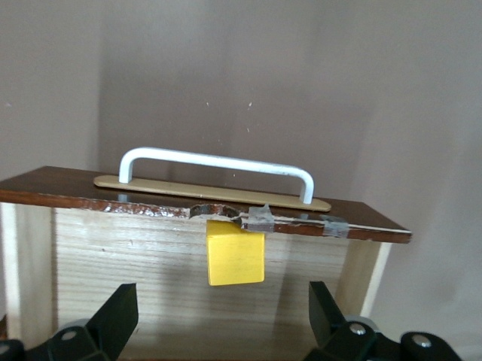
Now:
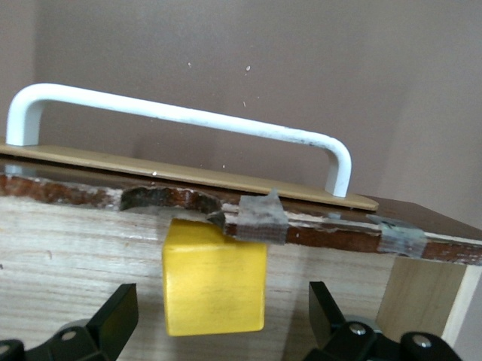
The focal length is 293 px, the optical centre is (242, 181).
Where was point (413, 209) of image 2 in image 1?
[356, 208]
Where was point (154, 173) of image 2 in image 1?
[201, 195]
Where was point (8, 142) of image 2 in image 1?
[120, 181]
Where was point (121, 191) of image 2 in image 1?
[189, 209]
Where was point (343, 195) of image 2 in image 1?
[309, 202]
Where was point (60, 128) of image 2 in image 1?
[116, 153]
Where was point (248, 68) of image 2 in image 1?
[250, 104]
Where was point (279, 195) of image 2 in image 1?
[270, 205]
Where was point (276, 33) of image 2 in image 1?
[269, 78]
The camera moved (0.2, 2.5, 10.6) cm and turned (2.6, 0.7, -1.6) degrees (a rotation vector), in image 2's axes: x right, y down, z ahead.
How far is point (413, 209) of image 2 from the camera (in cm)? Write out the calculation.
In image 1: (356, 208)
Lens distortion: small
Corrected for the turn = (356, 208) rotated by (-2.6, -0.7, 1.6) degrees = (352, 224)
Disparity in x = 352 - 413 = -61 px
Pixels from centre = 352 - 242 = 110 px
Depth = (focal length * move right - pixels from centre * move ahead) / disparity = (293 * 0.2 - 110 * 10.6) / (-61) = (58.6 - 1166) / (-61) = -1107.4 / (-61) = 18.2 cm
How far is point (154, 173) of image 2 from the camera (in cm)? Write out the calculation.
In image 1: (201, 195)
Lens distortion: small
Corrected for the turn = (201, 195) rotated by (-2.6, -0.7, 1.6) degrees = (197, 207)
Disparity in x = 197 - 154 = 43 px
Pixels from centre = 197 - 242 = -45 px
Depth = (focal length * move right - pixels from centre * move ahead) / disparity = (293 * 0.2 - (-45) * 10.6) / 43 = (58.6 - (-477)) / 43 = 535.6 / 43 = 12.5 cm
